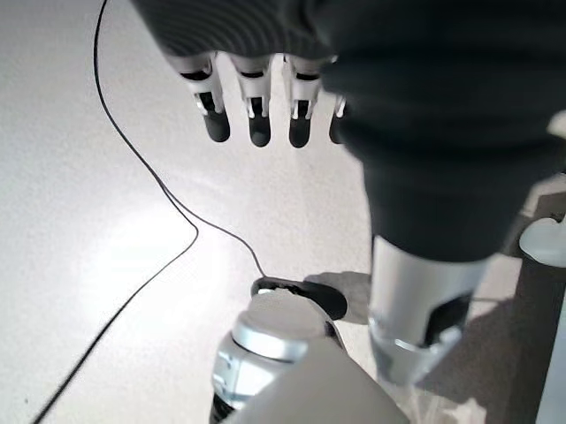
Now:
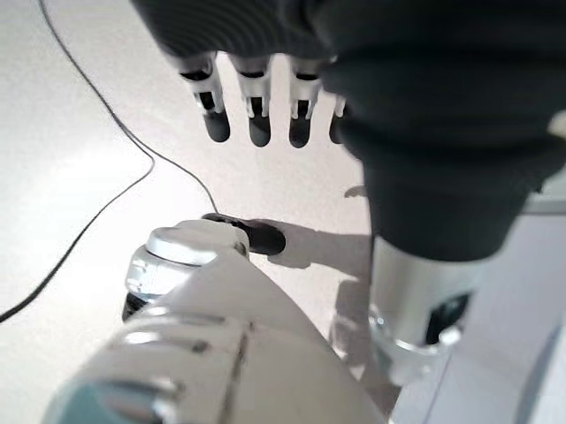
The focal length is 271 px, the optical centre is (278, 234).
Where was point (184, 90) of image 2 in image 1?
[228, 158]
